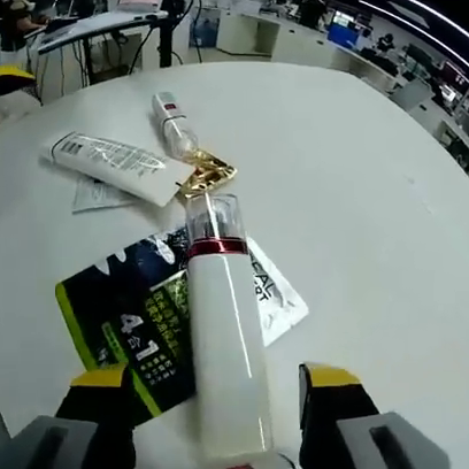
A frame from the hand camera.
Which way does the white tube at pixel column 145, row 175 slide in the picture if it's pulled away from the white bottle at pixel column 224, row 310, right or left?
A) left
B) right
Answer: A
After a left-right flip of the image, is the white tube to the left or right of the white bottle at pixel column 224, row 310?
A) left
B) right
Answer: B
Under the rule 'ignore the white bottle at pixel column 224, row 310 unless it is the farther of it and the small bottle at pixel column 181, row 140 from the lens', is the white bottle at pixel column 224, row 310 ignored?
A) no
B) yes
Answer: B
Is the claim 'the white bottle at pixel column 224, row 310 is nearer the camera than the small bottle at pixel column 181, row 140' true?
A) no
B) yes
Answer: B
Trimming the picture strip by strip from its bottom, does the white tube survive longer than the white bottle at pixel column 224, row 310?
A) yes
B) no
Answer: A
